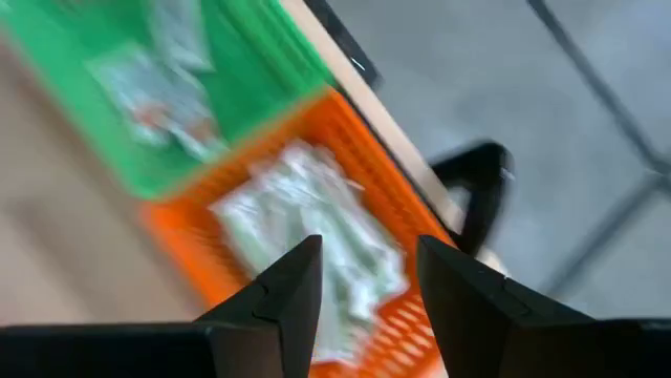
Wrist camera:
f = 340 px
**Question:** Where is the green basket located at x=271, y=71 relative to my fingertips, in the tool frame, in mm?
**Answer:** It's 57mm left, 50mm up and 138mm forward in the gripper's frame.

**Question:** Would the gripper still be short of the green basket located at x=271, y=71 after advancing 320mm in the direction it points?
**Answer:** no

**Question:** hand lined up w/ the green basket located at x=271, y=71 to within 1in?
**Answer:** no

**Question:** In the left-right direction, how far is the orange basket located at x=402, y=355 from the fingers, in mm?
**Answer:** Estimate: 22mm right.

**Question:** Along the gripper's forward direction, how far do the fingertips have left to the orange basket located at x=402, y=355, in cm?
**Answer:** About 4.6cm along the axis.

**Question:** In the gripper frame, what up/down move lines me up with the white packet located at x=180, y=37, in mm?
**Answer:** The up/down offset of the white packet located at x=180, y=37 from the tool axis, in the gripper frame, is 71mm up.

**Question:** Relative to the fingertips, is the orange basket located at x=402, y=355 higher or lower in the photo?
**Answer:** The orange basket located at x=402, y=355 is lower in the photo.

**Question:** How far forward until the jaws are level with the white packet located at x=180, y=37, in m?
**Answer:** Approx. 0.138m.

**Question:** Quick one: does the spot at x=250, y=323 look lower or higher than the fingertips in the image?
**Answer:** The spot at x=250, y=323 is lower in the image.

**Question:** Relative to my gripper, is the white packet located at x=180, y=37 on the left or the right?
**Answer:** For the white packet located at x=180, y=37, it's left.

